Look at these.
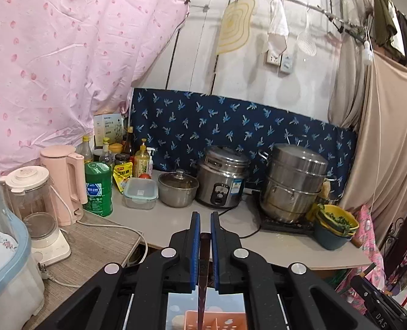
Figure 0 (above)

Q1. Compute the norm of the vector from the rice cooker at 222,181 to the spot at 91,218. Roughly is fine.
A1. roughly 56 centimeters

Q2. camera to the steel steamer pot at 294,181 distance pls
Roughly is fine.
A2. The steel steamer pot at 294,181 sits about 69 centimeters away.

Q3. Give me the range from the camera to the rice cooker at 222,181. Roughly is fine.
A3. I'd estimate 81 centimeters.

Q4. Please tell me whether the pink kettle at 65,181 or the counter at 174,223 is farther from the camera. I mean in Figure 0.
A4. The more distant is the counter.

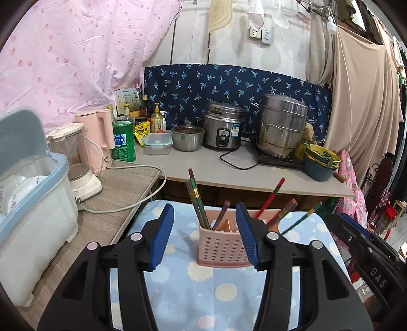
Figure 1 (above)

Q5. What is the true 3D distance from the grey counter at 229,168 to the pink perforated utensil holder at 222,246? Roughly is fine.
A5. About 47 centimeters apart.

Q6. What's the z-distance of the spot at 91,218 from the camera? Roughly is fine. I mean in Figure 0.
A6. Roughly 56 centimeters from the viewpoint.

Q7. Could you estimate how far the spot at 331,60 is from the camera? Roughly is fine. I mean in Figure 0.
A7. About 92 centimeters.

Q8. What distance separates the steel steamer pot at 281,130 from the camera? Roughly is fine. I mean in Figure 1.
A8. I'd estimate 69 centimeters.

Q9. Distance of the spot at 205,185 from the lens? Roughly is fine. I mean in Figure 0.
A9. 85 centimeters, roughly.

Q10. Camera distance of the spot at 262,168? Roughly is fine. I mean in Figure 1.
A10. The camera is 76 centimeters from the spot at 262,168.

